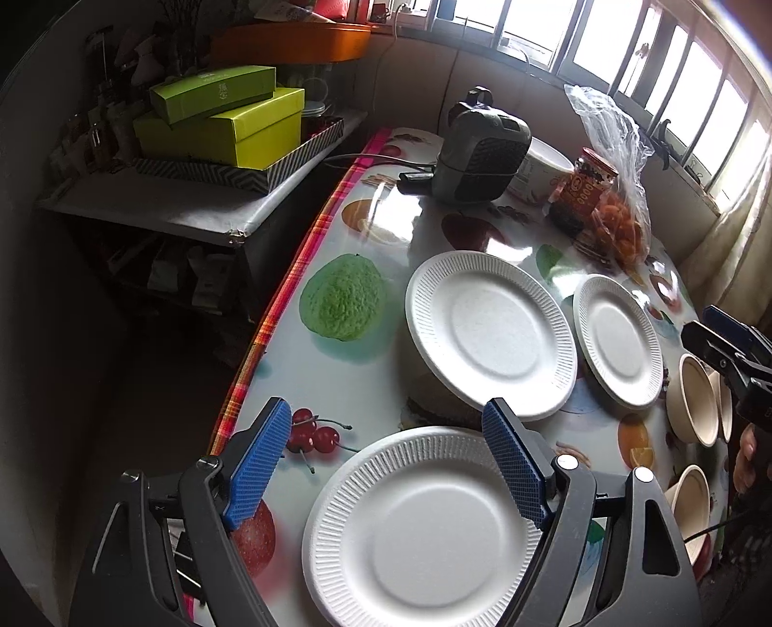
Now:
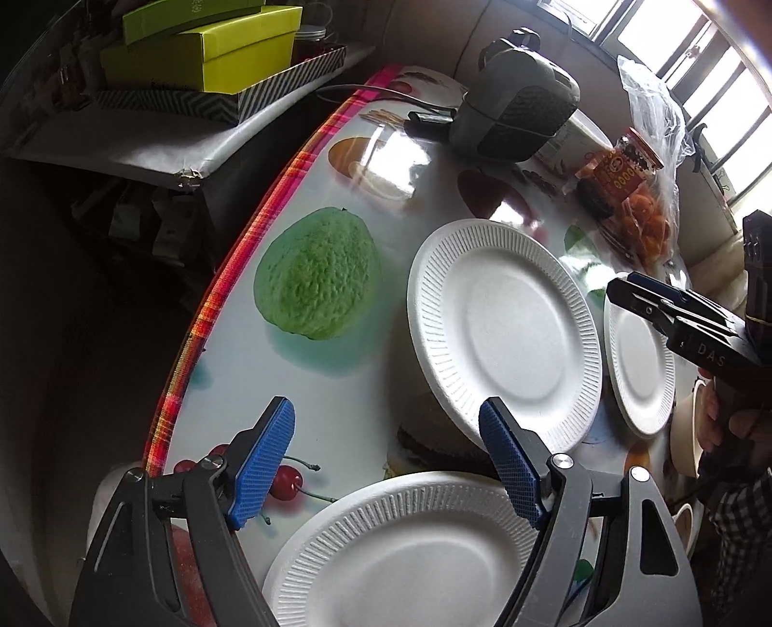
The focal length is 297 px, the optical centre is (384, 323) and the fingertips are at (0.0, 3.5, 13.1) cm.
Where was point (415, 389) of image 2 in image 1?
[418, 371]
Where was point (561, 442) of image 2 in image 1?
[540, 405]
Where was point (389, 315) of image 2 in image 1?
[394, 322]
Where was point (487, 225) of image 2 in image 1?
[463, 254]
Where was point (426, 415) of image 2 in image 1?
[428, 389]
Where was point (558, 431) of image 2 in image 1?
[538, 401]
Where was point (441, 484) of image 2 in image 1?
[442, 435]
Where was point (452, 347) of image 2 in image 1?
[442, 342]
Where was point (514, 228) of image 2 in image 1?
[487, 254]
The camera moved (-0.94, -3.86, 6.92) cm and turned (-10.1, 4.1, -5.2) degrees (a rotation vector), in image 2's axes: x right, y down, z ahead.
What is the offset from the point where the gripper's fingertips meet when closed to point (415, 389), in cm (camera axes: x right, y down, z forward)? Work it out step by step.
In image 1: (418, 371)
Lens distortion: small
With the camera's turn undone = (418, 371) rotated by (10.1, -4.1, 5.2) degrees = (394, 320)
Parallax in y = 320 - 389 = -69 px
Pixels from centre = 320 - 323 = -3 px
Depth = (focal length · move down - pixels from centre · move ahead) / parallax = (297 · (-3.86) - (-3) · 6.92) / (-69) = (-1146.42 - (-20.76)) / (-69) = -1125.66 / (-69) = 16.3 cm
Right of the camera ≈ 1.8 cm
Down from the camera ≈ 3.8 cm
From the fingertips = (right, down, depth) - fingertips = (1.8, 3.8, 16.3) - (0.0, 3.5, 13.1) = (1.8, 0.3, 3.2) cm
Would closing now pinch that exact spot? no
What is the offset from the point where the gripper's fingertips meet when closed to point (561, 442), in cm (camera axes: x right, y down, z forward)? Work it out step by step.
In image 1: (540, 405)
Lens distortion: too large to triangulate
Estimated depth ≈ 15.5 cm
Right of the camera ≈ 11.4 cm
Down from the camera ≈ 7.6 cm
From the fingertips = (right, down, depth) - fingertips = (11.4, 7.6, 15.5) - (0.0, 3.5, 13.1) = (11.4, 4.1, 2.4) cm
Would closing now pinch that exact spot? no
